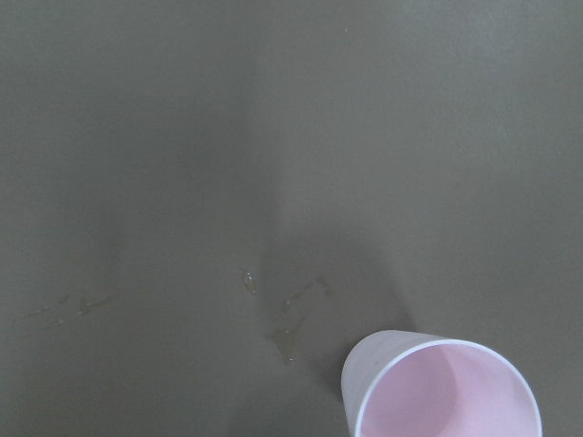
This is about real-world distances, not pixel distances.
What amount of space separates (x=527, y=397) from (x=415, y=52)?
20.0 centimetres

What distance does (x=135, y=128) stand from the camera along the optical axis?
255 mm

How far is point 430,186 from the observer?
0.876ft

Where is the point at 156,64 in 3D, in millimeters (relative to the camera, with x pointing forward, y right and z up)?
(259, -79, 90)

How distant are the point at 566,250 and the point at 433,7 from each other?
0.172 m

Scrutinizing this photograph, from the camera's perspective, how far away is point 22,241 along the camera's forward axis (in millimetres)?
245

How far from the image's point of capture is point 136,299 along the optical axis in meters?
0.247

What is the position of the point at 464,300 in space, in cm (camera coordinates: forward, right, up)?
(26.3, 10.3, -4.9)

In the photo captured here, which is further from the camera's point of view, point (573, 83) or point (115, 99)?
point (573, 83)

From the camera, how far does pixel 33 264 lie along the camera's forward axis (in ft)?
0.801

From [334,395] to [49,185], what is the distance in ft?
0.659

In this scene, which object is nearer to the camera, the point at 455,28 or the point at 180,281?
the point at 180,281

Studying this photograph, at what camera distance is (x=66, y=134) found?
252 millimetres

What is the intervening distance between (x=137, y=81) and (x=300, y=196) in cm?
11.6

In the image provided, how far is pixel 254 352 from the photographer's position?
0.250 meters

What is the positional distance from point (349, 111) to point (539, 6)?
145mm

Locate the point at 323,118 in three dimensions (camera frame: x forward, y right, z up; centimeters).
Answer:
(26.5, 1.9, 6.0)

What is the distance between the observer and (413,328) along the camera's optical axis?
259mm

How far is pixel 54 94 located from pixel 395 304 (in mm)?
232

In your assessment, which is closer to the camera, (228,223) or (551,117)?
(228,223)

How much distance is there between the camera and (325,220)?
10.24 inches
